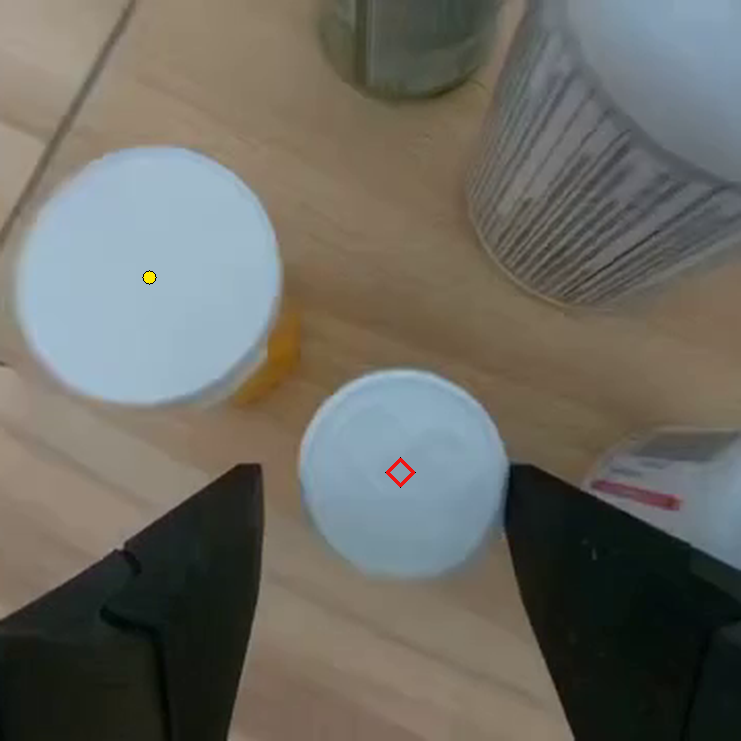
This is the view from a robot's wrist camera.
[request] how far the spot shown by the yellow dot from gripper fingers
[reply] 5.3 cm.
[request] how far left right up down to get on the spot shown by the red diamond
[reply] Right 0.0 cm / up 0.5 cm.
